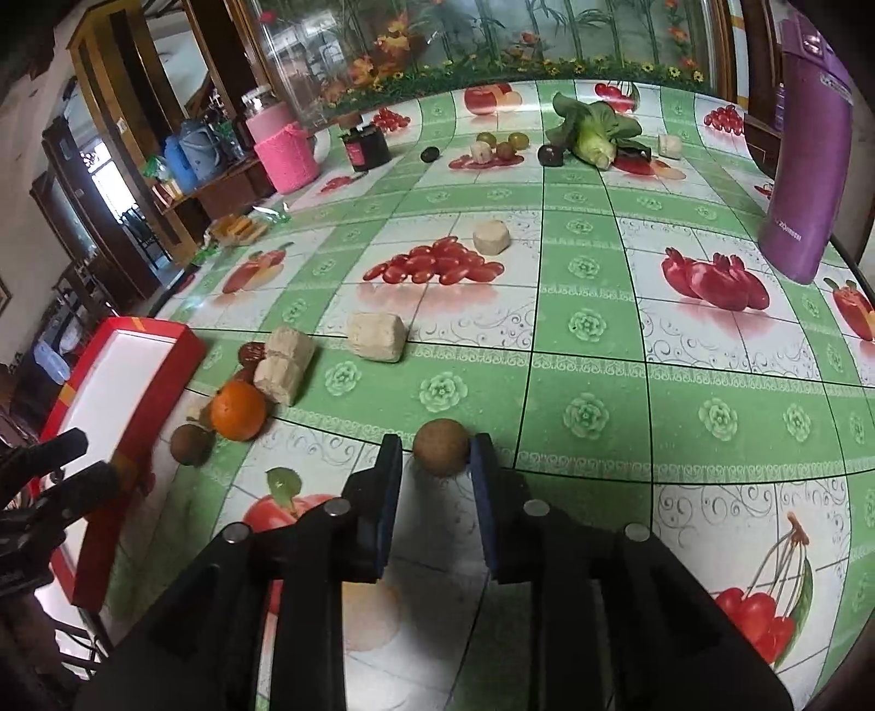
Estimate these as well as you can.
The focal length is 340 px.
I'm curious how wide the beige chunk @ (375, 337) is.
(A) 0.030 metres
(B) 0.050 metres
A
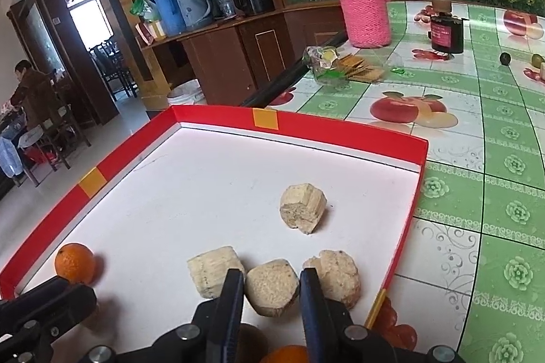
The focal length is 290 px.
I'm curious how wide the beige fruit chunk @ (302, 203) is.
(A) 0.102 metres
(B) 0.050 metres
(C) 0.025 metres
C
